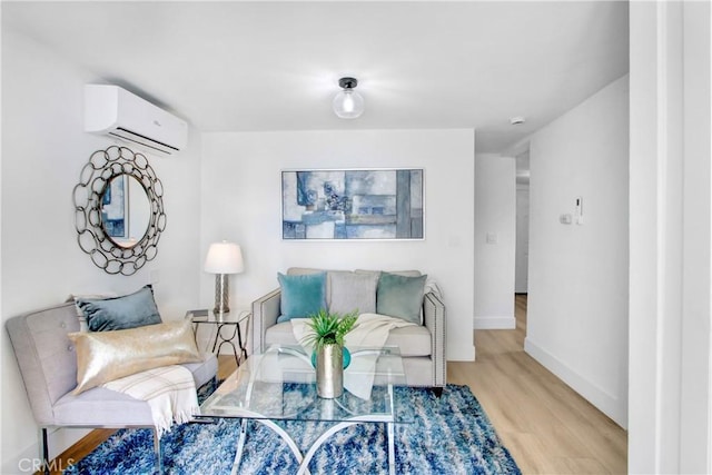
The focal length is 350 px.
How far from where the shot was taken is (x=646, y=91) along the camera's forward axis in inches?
51.2

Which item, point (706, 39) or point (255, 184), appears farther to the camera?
point (255, 184)

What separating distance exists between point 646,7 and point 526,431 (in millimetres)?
2279

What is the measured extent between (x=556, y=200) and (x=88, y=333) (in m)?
3.56

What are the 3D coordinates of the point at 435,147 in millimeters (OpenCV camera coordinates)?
(795, -901, 3455)

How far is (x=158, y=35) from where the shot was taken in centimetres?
178

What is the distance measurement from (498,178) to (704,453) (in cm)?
392

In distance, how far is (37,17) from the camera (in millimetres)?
1633

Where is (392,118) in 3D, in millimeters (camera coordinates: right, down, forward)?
(323, -1065, 3092)

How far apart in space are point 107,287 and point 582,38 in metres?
3.20

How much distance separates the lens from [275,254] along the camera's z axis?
3580mm

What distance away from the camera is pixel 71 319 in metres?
1.88

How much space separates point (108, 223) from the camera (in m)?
2.32

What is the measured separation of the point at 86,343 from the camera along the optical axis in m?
1.74

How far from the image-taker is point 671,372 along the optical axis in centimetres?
123

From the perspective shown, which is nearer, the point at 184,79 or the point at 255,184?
the point at 184,79

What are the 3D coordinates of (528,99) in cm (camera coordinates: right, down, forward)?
(131, -105, 262)

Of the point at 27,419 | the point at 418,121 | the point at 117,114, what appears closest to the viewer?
the point at 27,419

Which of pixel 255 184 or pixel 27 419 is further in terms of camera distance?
pixel 255 184

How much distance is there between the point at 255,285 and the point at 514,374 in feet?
8.61

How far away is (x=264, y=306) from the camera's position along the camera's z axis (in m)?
2.80

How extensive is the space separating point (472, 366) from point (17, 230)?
11.4 feet

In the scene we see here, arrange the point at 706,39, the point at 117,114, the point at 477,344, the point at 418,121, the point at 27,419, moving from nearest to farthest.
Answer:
the point at 706,39 → the point at 27,419 → the point at 117,114 → the point at 418,121 → the point at 477,344
